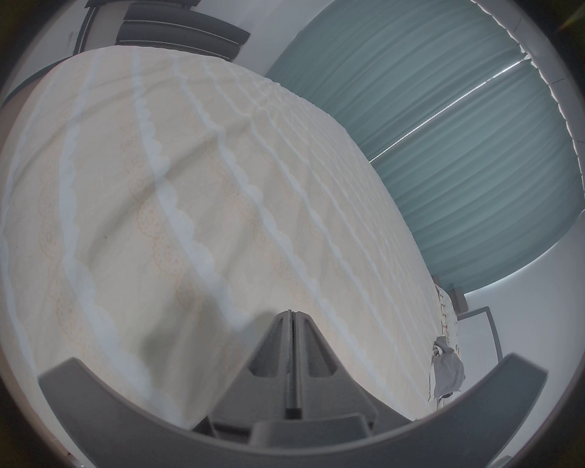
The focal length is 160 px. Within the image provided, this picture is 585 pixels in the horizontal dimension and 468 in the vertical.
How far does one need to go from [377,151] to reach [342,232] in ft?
4.590

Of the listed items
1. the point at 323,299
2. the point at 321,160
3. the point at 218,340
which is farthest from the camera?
the point at 321,160

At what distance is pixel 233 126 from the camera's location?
18.4cm

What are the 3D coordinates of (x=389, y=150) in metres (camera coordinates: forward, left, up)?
(1.153, -0.861, 0.738)

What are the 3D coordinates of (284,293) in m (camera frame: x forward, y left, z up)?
(0.133, 0.007, -0.052)

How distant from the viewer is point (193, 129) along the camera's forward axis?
0.451 feet

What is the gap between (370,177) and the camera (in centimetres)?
69.3

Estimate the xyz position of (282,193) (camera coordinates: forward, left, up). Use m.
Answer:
(0.190, 0.011, 0.050)

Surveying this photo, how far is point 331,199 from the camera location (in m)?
0.271

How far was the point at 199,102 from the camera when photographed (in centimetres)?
16.1

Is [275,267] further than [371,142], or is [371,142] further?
[371,142]

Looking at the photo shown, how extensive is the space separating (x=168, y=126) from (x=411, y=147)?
1.596m

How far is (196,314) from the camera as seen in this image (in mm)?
85

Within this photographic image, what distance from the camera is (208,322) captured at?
87 millimetres

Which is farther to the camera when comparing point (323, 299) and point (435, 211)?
point (435, 211)

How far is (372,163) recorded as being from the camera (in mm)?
1284

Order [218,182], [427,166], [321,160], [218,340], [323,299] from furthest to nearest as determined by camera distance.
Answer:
[427,166], [321,160], [323,299], [218,182], [218,340]

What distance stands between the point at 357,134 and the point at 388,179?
50.5 cm

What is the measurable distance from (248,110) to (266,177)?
0.559 ft

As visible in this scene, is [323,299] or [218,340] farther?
[323,299]

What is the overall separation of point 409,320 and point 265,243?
16.71 inches

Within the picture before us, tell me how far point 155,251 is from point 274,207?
0.391ft

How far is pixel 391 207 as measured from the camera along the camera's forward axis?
28.15 inches
